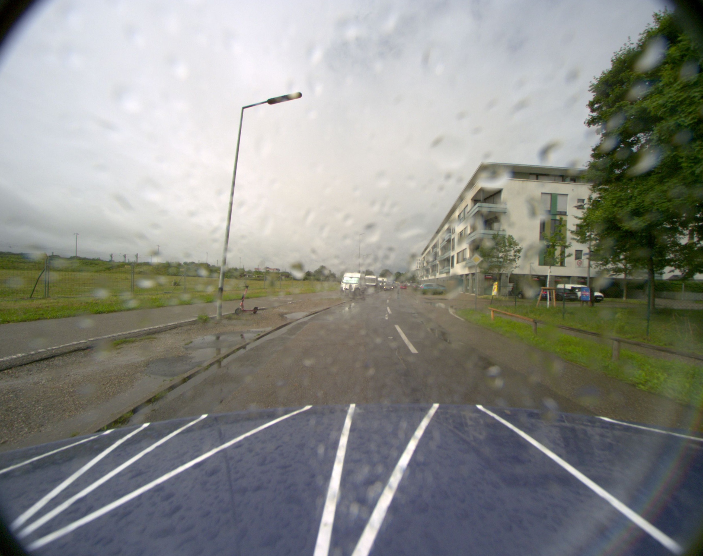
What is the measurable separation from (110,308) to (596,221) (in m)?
21.0

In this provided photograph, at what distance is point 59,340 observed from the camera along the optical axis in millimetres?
5379

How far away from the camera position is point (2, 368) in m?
3.85

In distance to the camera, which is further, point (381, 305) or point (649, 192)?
point (381, 305)

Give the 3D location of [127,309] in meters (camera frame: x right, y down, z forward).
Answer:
(-8.25, 1.06, 9.03)

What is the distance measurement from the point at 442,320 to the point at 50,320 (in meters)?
12.9

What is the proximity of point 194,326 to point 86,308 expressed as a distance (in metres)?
4.67

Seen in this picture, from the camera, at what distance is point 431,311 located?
45.7 feet

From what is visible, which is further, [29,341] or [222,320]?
[222,320]

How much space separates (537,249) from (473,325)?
104 feet

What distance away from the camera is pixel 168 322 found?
7.89m

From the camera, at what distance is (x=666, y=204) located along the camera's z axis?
867 cm

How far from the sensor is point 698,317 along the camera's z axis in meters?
14.3

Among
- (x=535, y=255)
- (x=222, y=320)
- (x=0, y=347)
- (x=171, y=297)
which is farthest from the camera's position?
(x=535, y=255)

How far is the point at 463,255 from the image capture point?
41660 millimetres

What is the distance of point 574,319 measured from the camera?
36.9 ft

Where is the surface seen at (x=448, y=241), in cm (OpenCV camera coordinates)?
(2208, -894, 5679)

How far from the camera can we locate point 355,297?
2382 cm

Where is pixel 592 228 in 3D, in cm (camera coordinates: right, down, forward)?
(1397, -306, 1438)

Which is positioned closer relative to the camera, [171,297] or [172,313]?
[172,313]

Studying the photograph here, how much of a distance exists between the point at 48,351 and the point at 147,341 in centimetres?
152

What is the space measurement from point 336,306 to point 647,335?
43.4ft

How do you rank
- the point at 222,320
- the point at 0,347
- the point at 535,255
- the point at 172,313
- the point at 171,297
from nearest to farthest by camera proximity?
the point at 0,347 < the point at 222,320 < the point at 172,313 < the point at 171,297 < the point at 535,255
